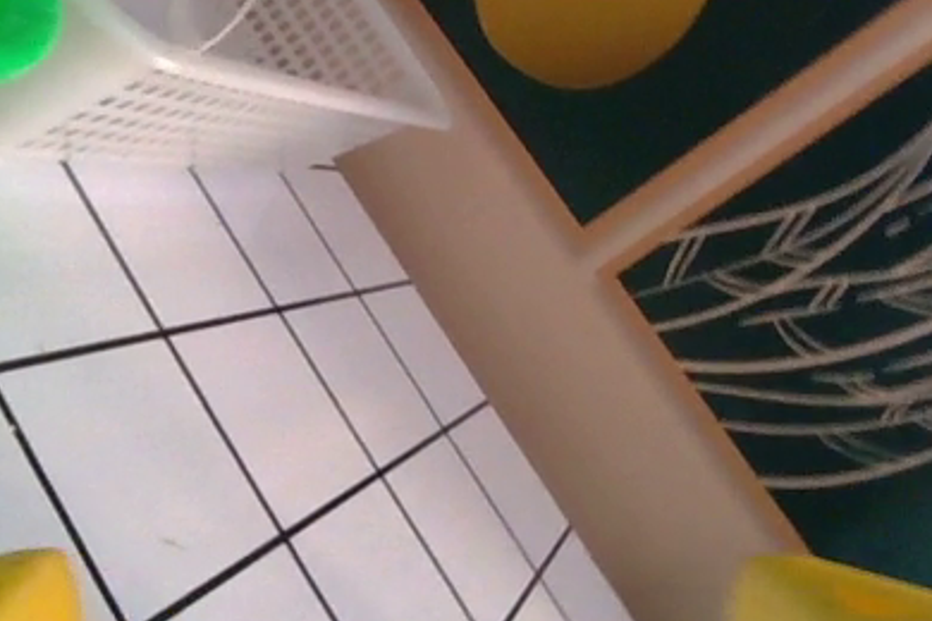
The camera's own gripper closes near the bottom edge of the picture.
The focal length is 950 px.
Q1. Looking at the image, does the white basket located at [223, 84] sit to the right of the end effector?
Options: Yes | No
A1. No

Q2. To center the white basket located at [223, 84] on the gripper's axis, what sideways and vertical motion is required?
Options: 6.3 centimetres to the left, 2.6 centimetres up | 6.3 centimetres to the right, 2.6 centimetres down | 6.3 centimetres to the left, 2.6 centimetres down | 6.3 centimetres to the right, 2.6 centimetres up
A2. 6.3 centimetres to the left, 2.6 centimetres down

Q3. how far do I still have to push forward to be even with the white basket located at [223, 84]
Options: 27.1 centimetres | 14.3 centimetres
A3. 27.1 centimetres

